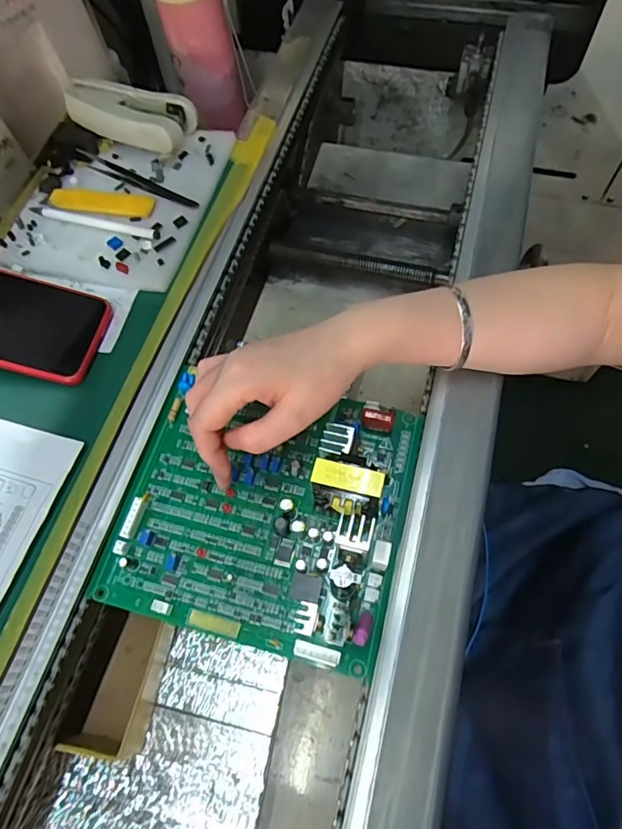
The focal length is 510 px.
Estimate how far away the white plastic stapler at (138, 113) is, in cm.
46.6
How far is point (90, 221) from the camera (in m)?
0.431
